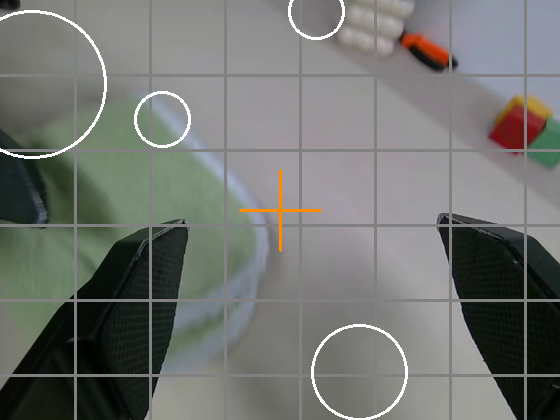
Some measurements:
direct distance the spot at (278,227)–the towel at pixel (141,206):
8.8 cm
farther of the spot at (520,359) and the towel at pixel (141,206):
The towel at pixel (141,206)
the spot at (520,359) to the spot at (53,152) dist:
25.7 cm
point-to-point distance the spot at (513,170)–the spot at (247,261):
32.4 cm
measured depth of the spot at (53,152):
22.7 cm
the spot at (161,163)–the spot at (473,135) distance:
35.4 cm
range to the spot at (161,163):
25.1 cm
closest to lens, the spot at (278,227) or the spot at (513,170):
The spot at (278,227)
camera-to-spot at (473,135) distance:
41.6 cm
